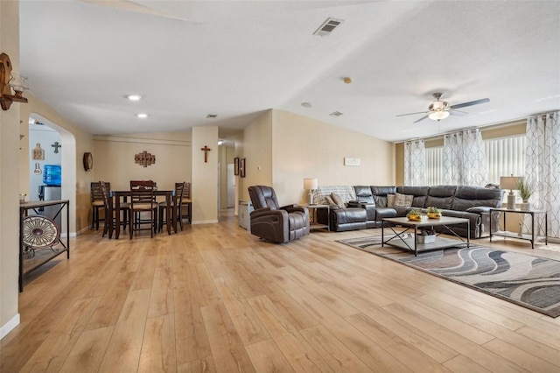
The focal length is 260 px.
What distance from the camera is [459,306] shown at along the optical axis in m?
2.14

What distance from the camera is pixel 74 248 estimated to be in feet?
13.4

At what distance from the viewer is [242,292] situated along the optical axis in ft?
8.00

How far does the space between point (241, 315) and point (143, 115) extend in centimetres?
460

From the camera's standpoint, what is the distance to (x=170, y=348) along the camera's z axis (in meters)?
1.59

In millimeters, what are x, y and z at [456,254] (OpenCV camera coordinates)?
(2556, 983, 3727)

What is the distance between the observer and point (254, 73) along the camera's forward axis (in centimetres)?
373

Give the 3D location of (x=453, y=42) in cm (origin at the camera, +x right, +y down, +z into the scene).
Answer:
(206, -171, 305)

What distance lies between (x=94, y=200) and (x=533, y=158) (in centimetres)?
932

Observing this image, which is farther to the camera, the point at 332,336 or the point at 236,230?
the point at 236,230

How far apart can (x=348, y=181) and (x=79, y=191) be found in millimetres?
6256

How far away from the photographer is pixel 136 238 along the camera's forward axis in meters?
4.80

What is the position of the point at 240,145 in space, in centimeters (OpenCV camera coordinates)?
(-127, -130, 820)

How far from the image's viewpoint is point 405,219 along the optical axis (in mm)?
4145

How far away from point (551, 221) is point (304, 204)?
463cm

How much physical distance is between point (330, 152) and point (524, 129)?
12.9 ft

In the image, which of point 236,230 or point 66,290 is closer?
point 66,290

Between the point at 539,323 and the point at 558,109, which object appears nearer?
the point at 539,323

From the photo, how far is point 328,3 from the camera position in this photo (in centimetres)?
231

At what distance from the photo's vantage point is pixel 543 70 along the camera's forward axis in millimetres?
3463

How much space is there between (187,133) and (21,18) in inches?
211

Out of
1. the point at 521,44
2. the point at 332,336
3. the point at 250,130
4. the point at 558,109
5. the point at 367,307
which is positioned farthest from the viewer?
the point at 250,130

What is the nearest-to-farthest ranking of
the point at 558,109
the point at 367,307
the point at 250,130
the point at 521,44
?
the point at 367,307 → the point at 521,44 → the point at 558,109 → the point at 250,130
